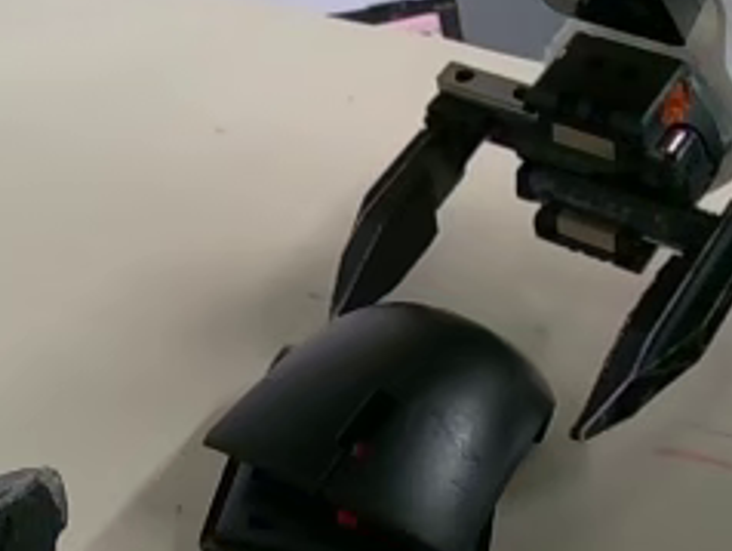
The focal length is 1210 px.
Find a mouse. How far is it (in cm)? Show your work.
Position in the image: (373, 450)
Opposite edges: (236, 404), (494, 504)
Span in the image = √((494 − 236)² + (504 − 404)²) = 277 px
Real span ≈ 6.0 cm
Depth = focal length × real span ÷ span in the image = 1210 × 6.0 ÷ 277 = 26.2 cm
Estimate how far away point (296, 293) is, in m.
0.387
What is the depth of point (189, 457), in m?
0.291
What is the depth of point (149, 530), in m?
0.261
